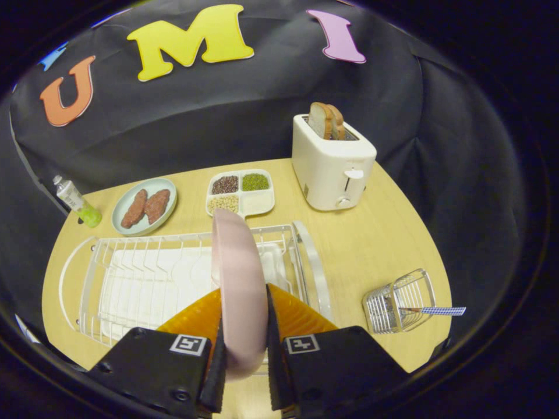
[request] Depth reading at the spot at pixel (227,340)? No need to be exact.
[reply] The camera is 68 mm from the spot at pixel (227,340).
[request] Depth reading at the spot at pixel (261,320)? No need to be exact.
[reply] The camera is 87 mm from the spot at pixel (261,320).
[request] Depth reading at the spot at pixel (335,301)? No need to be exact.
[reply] The camera is 271 mm from the spot at pixel (335,301).
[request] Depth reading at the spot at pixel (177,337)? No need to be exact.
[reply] The camera is 55 mm from the spot at pixel (177,337).
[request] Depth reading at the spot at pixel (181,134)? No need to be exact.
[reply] The camera is 483 mm from the spot at pixel (181,134).
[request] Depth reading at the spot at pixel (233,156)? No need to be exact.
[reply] The camera is 594 mm from the spot at pixel (233,156).
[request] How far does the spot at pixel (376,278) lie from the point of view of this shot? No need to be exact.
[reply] The camera is 300 mm from the spot at pixel (376,278).
